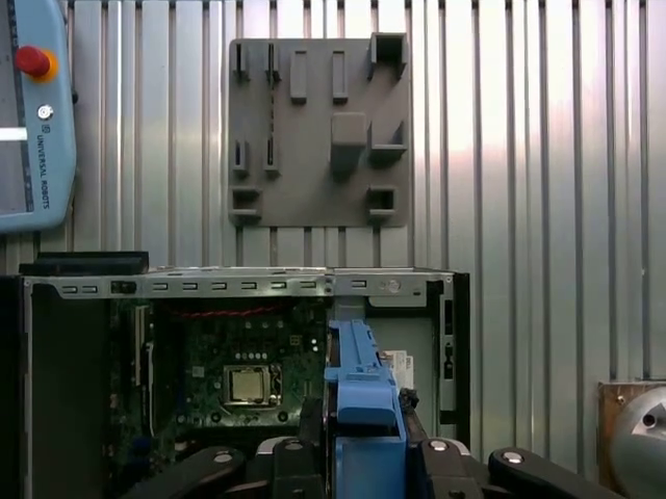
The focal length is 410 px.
**How much distance separates the camera from the surface at [482, 424]?**
0.479 m

**If I'm looking through this camera, how far away is the surface at [642, 425]?**
0.440 m

**Camera distance of the surface at [662, 206]?**
0.481 m

**What's the z-distance of the surface at [314, 74] from the camera?**
0.467 m

**Is the surface at [148, 356] farther from the camera than the surface at [251, 36], or is it the other way around?**
The surface at [251, 36]

